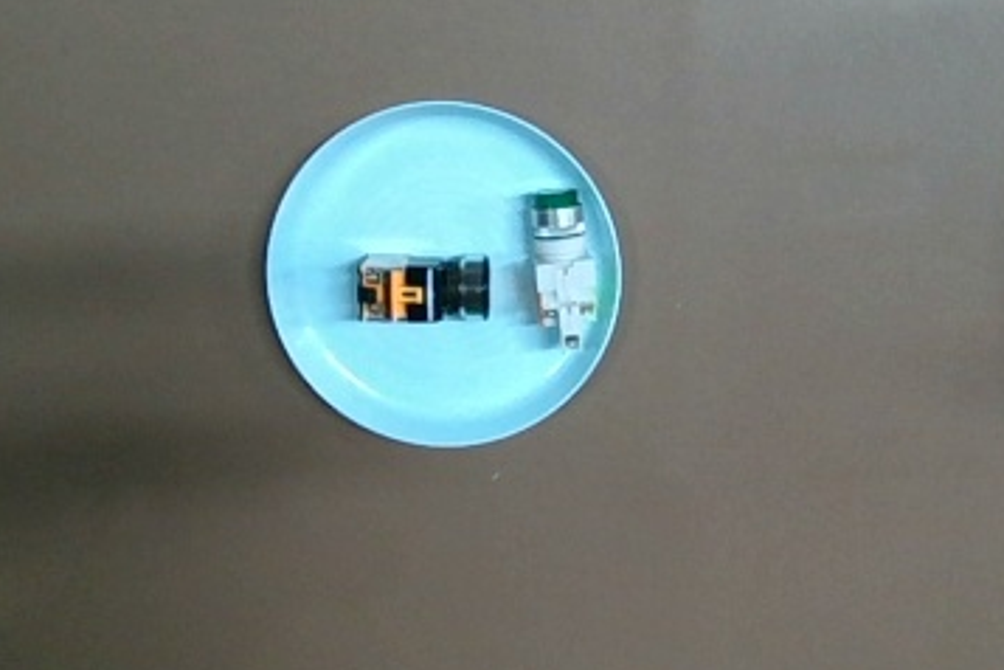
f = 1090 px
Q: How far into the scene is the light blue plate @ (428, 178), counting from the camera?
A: 574 millimeters
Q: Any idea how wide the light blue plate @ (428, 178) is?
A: 185 millimeters
